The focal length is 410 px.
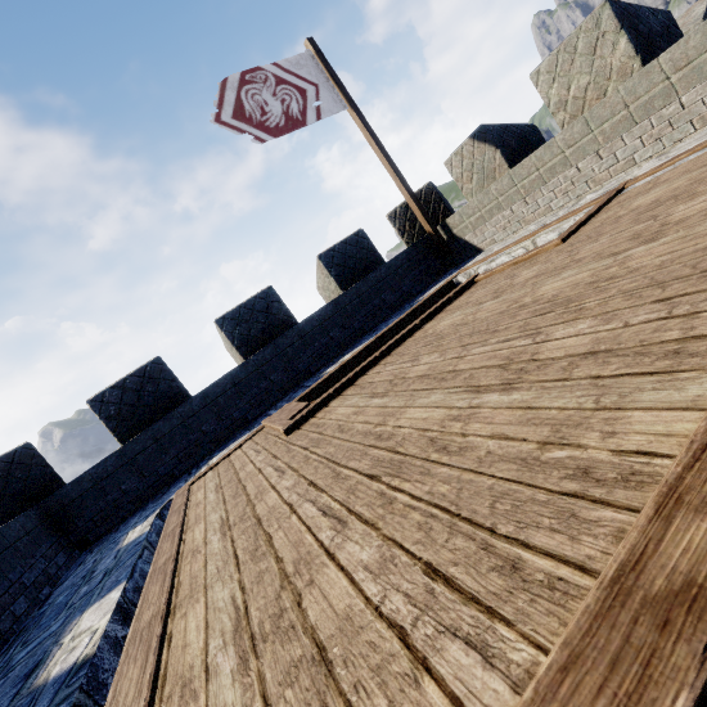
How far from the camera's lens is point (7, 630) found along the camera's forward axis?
4.44 metres

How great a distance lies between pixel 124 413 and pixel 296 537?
656cm

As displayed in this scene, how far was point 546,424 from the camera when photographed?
4.86 feet

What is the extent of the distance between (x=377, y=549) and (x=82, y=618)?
121 inches

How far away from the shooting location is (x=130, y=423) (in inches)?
294

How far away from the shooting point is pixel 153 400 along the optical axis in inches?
300

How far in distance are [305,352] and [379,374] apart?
4322mm

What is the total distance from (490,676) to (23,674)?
12.1 feet

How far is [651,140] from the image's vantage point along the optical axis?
5123 mm

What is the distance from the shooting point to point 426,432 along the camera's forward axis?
214 cm

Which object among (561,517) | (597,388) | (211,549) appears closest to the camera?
(561,517)

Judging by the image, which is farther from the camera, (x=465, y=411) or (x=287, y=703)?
(x=465, y=411)

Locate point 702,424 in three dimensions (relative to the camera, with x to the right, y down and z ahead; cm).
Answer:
(86, 18, 97)

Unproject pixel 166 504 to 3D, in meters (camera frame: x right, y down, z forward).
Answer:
(-2.54, 2.06, 5.84)

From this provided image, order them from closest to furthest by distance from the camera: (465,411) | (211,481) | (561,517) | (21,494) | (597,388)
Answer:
(561,517)
(597,388)
(465,411)
(211,481)
(21,494)

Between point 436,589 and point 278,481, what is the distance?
7.16 feet

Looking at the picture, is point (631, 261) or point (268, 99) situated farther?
point (268, 99)

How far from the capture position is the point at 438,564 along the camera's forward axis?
4.01 ft

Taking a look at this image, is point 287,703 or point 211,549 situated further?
point 211,549

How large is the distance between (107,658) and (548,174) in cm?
769

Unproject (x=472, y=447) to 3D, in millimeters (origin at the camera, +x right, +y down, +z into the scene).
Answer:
(496, 390, 1691)

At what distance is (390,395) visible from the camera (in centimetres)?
326

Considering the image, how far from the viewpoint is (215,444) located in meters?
7.62
